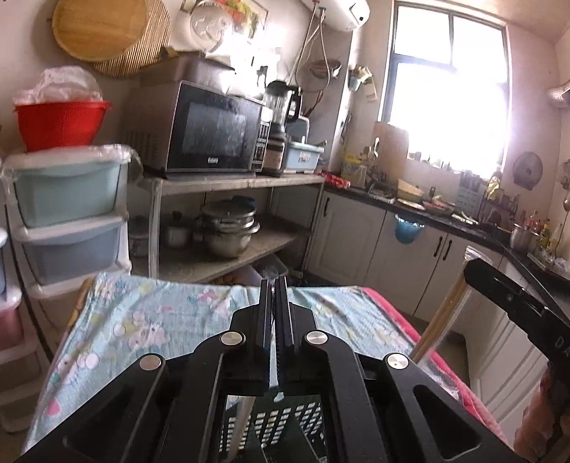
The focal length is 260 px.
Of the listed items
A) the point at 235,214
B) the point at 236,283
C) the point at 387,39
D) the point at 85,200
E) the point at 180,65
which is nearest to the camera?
the point at 85,200

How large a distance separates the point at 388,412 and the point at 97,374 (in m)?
0.43

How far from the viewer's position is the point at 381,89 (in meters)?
1.78

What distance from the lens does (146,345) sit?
0.38 metres

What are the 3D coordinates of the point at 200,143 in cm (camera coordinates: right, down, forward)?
(-25.0, -26.6, 71.5)

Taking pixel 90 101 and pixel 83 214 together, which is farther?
pixel 83 214

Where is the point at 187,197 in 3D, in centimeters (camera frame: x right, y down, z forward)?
(-46.2, -16.1, 115.3)

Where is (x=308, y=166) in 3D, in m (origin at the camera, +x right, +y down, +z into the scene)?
(0.142, -0.383, 1.492)

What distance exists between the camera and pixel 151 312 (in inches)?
18.29

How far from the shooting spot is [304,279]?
1.71 m

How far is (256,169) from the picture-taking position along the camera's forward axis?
1007 mm

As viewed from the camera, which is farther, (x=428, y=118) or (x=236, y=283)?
(x=428, y=118)

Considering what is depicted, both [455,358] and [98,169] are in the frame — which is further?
[455,358]

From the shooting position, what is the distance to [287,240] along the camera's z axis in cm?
143.0

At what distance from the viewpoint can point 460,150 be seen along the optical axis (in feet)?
5.38

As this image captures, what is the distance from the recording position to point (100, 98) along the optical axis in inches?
17.70

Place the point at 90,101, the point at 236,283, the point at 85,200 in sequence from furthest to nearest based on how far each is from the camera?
the point at 236,283 > the point at 85,200 > the point at 90,101

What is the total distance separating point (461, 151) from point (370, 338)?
1858mm

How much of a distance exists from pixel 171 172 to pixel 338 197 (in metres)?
1.14

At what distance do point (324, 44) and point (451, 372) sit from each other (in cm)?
207.8

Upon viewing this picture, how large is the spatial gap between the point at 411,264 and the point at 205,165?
4.192 ft

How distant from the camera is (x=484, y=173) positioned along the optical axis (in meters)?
1.55

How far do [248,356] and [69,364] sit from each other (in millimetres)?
418
